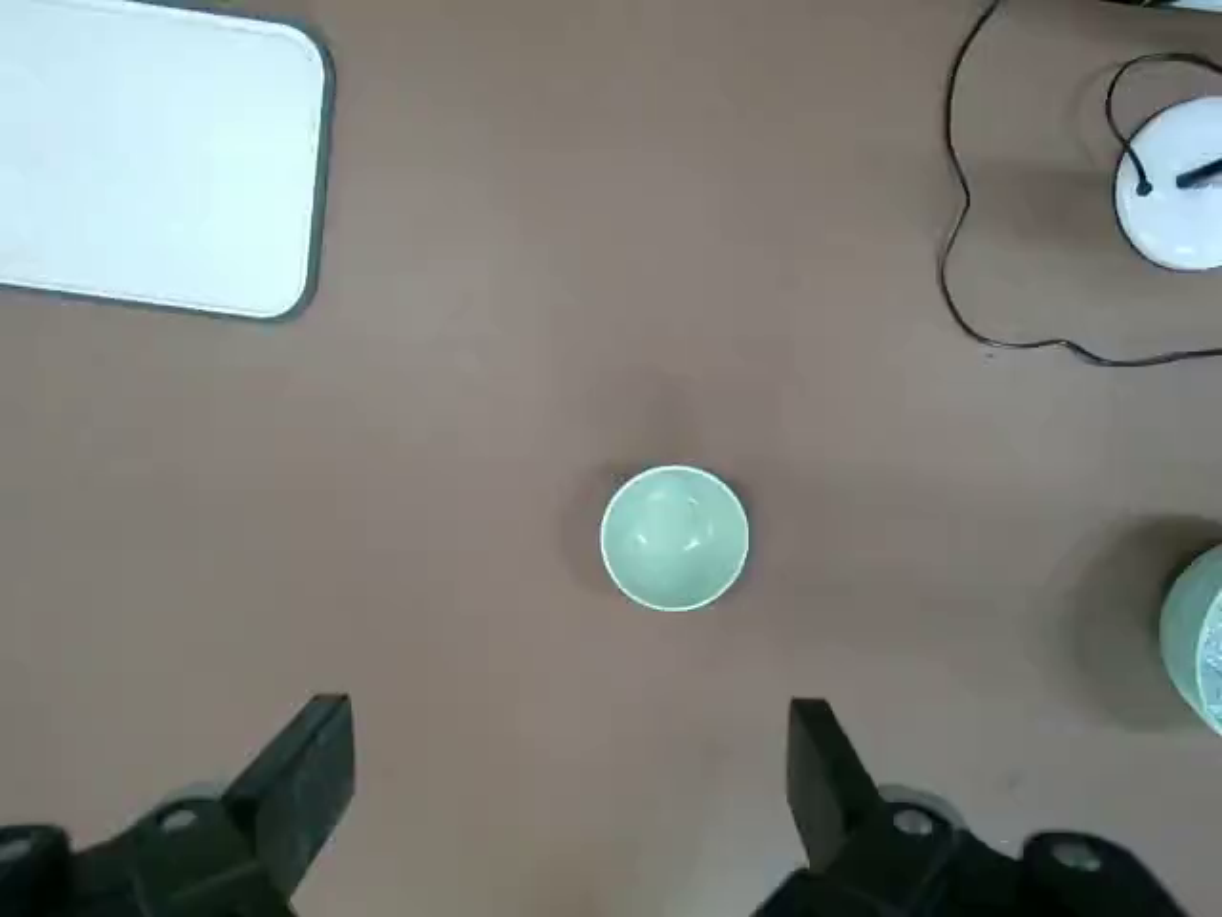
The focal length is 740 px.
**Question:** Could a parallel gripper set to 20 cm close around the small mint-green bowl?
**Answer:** Yes.

